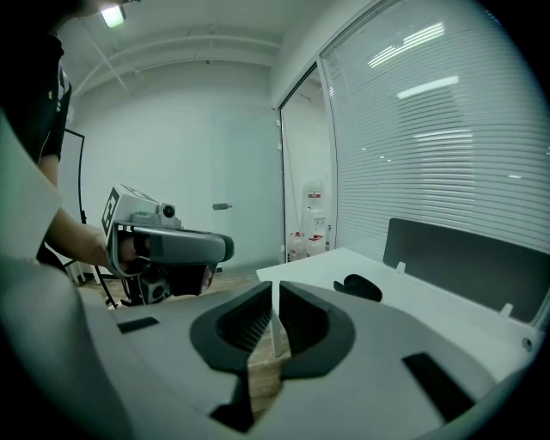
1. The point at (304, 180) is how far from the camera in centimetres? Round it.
Maybe 177 cm.
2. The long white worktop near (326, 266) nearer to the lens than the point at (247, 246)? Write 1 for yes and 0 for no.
1
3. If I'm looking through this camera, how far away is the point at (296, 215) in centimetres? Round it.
Somewhere near 181 cm.
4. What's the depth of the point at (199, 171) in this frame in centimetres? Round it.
The point at (199, 171) sits about 116 cm away.
